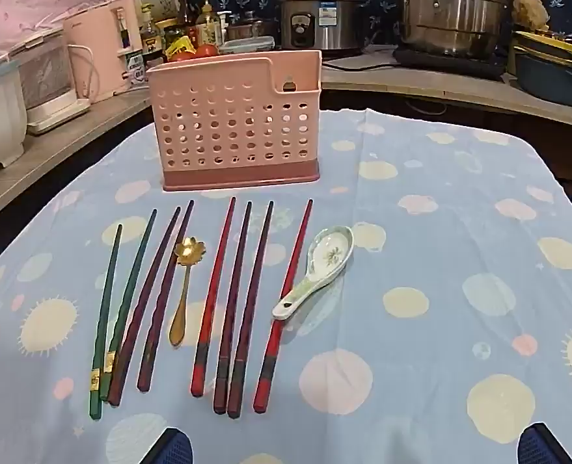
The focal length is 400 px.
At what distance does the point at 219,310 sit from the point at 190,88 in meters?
0.245

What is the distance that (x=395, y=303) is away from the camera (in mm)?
288

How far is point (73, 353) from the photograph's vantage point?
0.280m

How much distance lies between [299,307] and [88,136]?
55.8 cm

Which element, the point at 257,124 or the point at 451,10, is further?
the point at 451,10

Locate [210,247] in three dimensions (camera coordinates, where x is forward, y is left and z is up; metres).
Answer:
(0.370, 0.070, -0.013)

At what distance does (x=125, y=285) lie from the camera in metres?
0.340

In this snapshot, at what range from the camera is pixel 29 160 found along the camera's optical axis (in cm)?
59.1

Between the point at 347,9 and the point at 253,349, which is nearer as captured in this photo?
the point at 253,349

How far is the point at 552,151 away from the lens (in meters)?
0.804

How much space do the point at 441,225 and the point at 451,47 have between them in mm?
740

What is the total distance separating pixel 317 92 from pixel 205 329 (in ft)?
0.897

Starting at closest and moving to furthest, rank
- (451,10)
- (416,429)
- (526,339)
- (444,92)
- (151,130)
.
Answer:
1. (416,429)
2. (526,339)
3. (151,130)
4. (444,92)
5. (451,10)

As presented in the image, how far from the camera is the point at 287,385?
240 millimetres

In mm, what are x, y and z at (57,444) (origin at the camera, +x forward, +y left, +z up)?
(213, 162, -129)

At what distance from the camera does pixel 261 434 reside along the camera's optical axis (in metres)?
0.212

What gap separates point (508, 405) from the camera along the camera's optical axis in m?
0.204

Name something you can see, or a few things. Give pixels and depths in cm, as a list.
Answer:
- blue cloth table (452, 306): 28.0 cm
- gold spoon (183, 293): 32.3 cm
- pink perforated utensil holder (237, 134): 43.5 cm
- white ceramic spoon (315, 273): 31.9 cm
